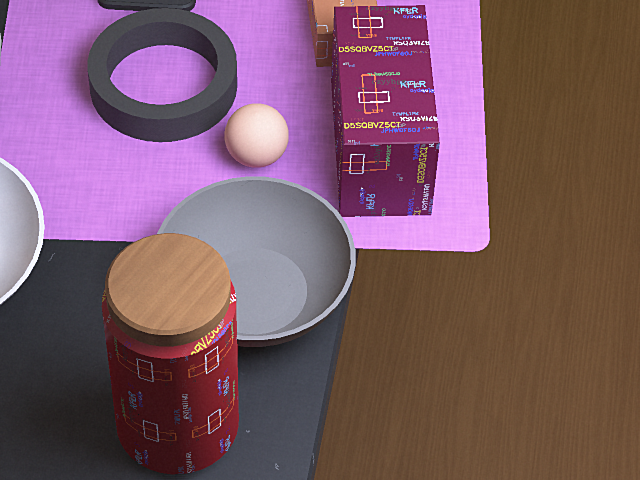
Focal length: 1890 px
Which has the larger distance to the camera, the point at 256,287 or the jar located at 172,352?
=> point at 256,287
Can you tell how far the box located at 384,111 is from the camera (metres)? No need to be exact. Digits only.
=> 1.2
Next: depth of the point at 324,477 minus depth of the ball located at 256,135. (Unit: metres) No need to be exact. Digits only.
=> 0.6
Need depth of the point at 325,236 from the camera. (Unit: metres) No need to be exact. Digits only.
=> 1.2
does the point at 192,295 sit further than 2 metres away from the lens
(Y/N)
=> N
Estimate the distance from the camera to the point at 230,424. (Unit: metres) No need to be exact. Digits only.
=> 1.1
is the point at 586,28 closer than 0.9 metres to the camera
(Y/N)
=> N
